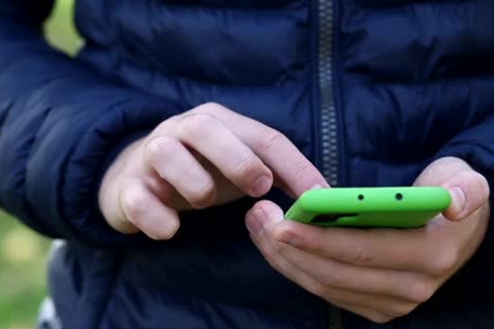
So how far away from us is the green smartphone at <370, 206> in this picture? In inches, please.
36.4 in
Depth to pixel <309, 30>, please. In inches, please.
42.5 in
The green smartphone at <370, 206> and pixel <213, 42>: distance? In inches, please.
8.1 in
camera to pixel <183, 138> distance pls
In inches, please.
39.2 in
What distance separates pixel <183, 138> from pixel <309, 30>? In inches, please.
4.9 in
